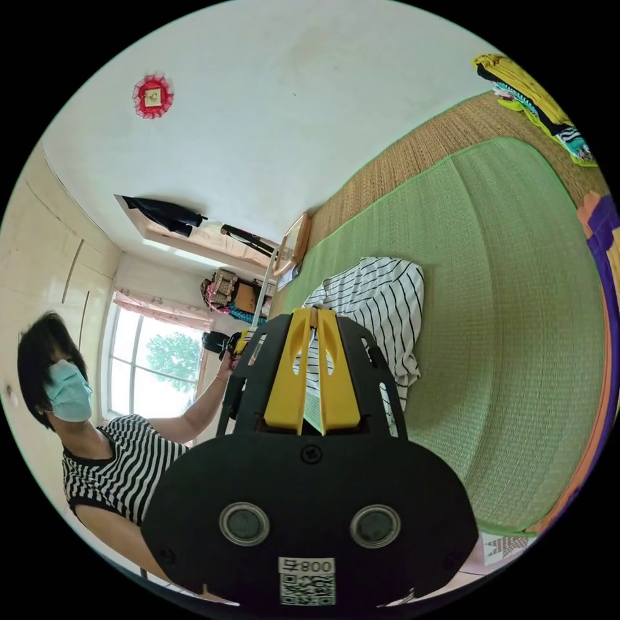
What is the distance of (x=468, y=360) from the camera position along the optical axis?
0.236 metres

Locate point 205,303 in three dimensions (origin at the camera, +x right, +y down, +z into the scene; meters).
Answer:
(-1.902, -0.211, 2.890)

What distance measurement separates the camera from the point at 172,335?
298.6cm

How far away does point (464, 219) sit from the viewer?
0.284 meters

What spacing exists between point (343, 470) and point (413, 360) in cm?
35.4

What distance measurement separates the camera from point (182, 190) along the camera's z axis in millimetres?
984

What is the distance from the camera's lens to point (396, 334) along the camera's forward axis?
0.381 meters

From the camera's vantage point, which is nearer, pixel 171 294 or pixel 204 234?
pixel 204 234

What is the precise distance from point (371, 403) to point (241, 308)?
3.032 metres

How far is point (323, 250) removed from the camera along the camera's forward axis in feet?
2.915

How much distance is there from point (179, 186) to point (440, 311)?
170.4 centimetres

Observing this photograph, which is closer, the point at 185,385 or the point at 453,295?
the point at 453,295

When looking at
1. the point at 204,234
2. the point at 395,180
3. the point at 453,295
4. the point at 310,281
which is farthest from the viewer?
the point at 204,234

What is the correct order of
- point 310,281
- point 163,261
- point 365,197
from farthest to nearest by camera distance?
point 163,261 > point 310,281 > point 365,197

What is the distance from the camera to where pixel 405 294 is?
0.388 m

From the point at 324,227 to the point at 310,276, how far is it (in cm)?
29.3

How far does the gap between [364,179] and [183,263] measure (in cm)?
320.1

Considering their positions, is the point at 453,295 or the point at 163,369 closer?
the point at 453,295

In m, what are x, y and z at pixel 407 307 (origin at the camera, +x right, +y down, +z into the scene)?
(0.212, -0.019, 0.373)

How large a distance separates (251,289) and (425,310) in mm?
2964

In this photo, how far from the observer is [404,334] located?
0.366 metres

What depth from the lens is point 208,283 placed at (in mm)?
2742

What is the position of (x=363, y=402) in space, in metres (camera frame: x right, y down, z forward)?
(0.020, 0.034, 0.066)
